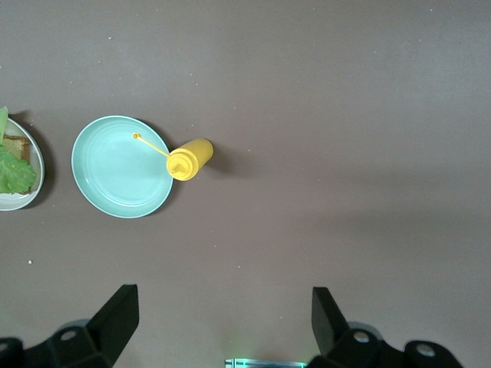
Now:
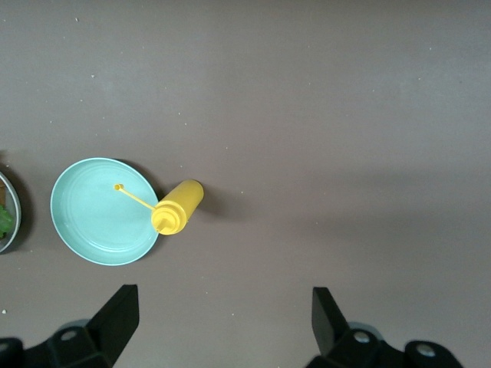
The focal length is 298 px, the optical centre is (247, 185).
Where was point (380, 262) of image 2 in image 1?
[377, 218]
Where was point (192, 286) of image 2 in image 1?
[202, 239]
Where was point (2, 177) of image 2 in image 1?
[28, 135]
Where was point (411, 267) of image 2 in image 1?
[407, 223]
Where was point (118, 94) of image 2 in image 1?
[134, 56]
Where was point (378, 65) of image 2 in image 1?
[380, 27]
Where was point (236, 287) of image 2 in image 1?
[243, 240]
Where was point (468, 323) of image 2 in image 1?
[458, 277]
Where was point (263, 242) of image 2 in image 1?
[268, 198]
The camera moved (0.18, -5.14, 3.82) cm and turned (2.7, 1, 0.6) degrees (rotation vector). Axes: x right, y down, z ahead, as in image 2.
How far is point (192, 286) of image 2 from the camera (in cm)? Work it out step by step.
Match in image 1: (202, 239)
Lens distortion: small
Corrected for the turn = (202, 239) rotated by (-2.7, -1, -0.6) degrees = (197, 254)
Parallax in y = 254 − 286 = -32 px
Pixels from centre = 254 − 185 = 69 px
Depth = (focal length × move down − pixels from centre × move ahead) / parallax = (298 × (-5.14) − 69 × 3.82) / (-32) = (-1531.72 − 263.58) / (-32) = -1795.3 / (-32) = 56.1 cm
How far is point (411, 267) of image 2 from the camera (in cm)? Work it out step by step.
Match in image 1: (407, 223)
Lens distortion: small
Corrected for the turn = (407, 223) rotated by (-2.7, -1, -0.6) degrees = (402, 235)
Parallax in y = 235 − 267 = -32 px
Pixels from centre = 235 − 185 = 50 px
Depth = (focal length × move down − pixels from centre × move ahead) / parallax = (298 × (-5.14) − 50 × 3.82) / (-32) = (-1531.72 − 191) / (-32) = -1722.72 / (-32) = 53.8 cm
